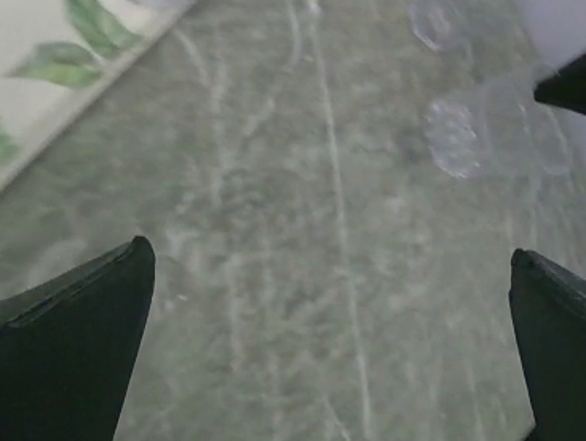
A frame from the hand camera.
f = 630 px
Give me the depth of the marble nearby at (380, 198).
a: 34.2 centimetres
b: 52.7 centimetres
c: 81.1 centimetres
b
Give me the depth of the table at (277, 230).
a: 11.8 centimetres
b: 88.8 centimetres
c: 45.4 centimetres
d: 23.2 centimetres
c
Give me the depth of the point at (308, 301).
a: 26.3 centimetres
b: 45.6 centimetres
b
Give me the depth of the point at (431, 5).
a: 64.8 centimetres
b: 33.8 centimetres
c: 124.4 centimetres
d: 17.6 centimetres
a
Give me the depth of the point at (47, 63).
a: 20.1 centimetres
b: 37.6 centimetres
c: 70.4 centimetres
b
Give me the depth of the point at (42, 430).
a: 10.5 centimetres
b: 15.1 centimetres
a
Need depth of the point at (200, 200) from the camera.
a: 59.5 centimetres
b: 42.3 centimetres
b
